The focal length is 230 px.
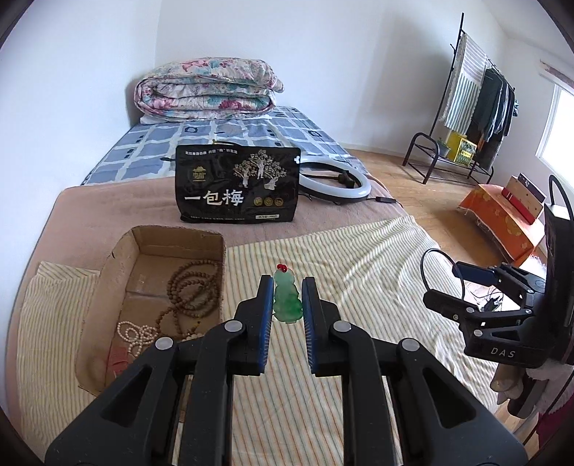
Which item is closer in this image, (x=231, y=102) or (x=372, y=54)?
(x=231, y=102)

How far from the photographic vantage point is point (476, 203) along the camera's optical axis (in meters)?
1.22

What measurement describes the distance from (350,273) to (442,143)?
6.485ft

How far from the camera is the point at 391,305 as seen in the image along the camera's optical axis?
347 millimetres

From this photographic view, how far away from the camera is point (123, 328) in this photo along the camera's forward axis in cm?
23.2

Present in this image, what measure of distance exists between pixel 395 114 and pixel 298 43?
1095mm

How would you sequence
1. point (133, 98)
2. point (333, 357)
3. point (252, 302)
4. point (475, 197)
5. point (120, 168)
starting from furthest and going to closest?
point (475, 197) → point (133, 98) → point (120, 168) → point (252, 302) → point (333, 357)

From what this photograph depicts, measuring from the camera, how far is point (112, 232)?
35.3cm

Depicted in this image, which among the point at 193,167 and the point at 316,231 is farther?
the point at 316,231

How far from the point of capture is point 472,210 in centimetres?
125.7

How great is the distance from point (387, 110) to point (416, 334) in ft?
6.48

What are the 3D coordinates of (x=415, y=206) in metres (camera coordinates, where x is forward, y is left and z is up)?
(1.313, -0.849, 0.168)

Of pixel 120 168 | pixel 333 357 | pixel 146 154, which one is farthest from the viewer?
pixel 146 154

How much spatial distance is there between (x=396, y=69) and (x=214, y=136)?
1687 mm

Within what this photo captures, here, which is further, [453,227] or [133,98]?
[453,227]

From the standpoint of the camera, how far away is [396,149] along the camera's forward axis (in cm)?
197.8

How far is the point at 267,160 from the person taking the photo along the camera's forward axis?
1.297 feet

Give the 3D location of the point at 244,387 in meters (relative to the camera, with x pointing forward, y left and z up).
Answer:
(0.225, 0.051, -0.188)

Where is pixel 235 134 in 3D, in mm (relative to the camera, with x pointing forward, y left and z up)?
(854, 213, 405)

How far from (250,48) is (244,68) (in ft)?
1.73

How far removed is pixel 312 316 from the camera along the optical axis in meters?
0.09

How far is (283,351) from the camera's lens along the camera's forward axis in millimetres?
269

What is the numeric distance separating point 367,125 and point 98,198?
1.98 m
